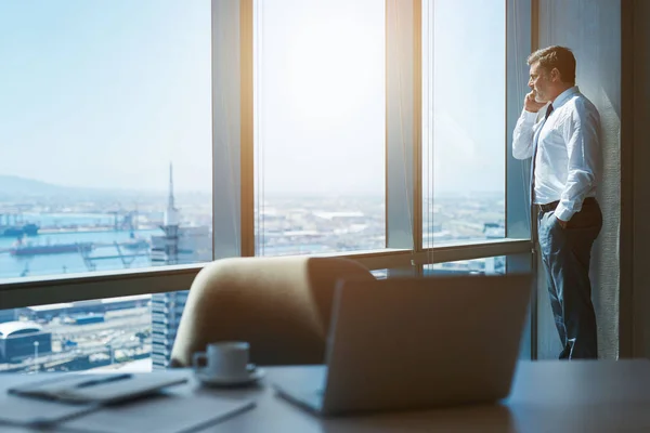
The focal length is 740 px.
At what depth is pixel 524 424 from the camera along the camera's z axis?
113cm

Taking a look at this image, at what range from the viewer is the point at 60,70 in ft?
8.68

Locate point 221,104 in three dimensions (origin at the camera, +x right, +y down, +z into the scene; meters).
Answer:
(-0.45, -0.48, 3.19)

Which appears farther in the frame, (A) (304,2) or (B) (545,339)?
(B) (545,339)

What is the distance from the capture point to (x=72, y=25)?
105 inches

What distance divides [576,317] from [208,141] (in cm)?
214

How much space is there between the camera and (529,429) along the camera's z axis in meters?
1.11

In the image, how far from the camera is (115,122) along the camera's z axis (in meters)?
2.80

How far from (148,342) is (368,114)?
1691mm

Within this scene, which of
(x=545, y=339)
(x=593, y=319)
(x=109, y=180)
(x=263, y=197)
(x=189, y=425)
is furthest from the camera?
(x=545, y=339)

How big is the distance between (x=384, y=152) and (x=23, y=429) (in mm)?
3100

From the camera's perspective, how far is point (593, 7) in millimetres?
4355

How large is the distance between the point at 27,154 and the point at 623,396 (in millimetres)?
2090

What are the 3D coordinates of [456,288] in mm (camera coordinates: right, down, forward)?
(206, 113, 1158)

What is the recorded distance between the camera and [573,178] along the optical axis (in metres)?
3.65

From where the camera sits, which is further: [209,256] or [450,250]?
[450,250]

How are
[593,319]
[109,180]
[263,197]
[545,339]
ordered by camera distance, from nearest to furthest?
[109,180], [263,197], [593,319], [545,339]

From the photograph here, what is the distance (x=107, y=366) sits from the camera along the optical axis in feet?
9.21

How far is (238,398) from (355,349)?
0.88ft

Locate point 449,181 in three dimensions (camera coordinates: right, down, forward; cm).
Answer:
(71, -20, 422)

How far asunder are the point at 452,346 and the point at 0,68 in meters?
2.01

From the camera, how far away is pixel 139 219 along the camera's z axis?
2.88m

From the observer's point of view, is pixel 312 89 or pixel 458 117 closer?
pixel 312 89
